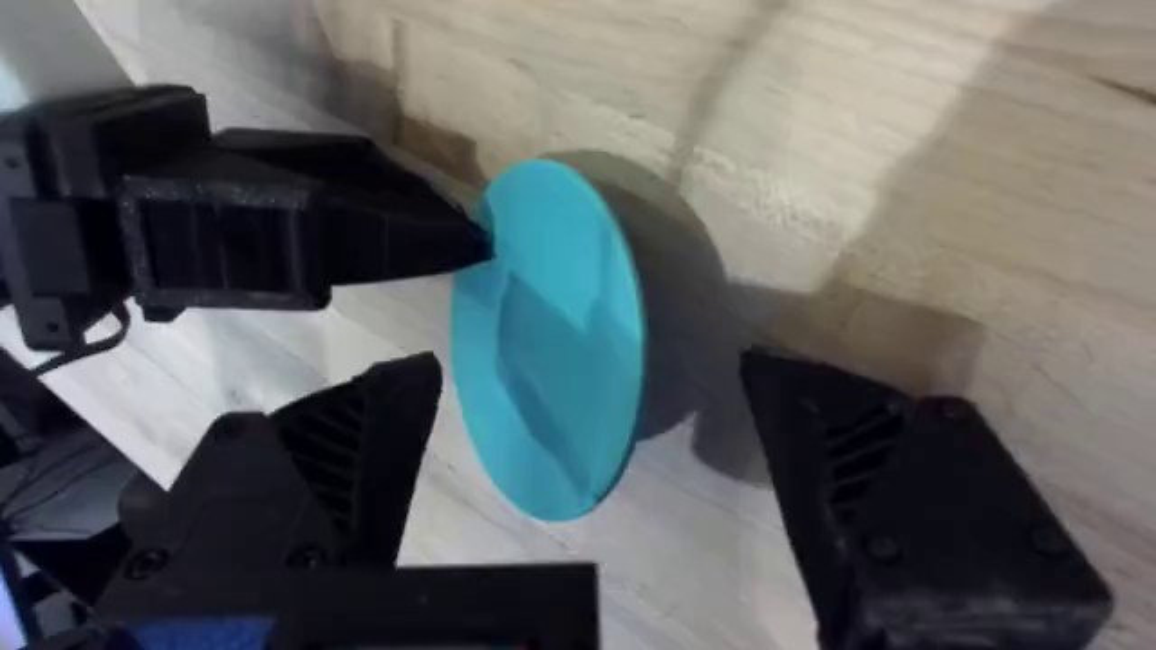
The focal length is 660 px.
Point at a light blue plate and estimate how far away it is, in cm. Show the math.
Pixel: (548, 331)
Edge pixels: (549, 161), (549, 519)
Size in pixels = 519 - 161 = 358 px
Actual size ~ 11.4 cm
Distance from the camera = focal length * actual size / size in pixels = 660 * 11.4 / 358 = 21.0 cm
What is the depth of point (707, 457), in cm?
22.9
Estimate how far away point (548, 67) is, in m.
0.206
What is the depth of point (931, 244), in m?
0.167
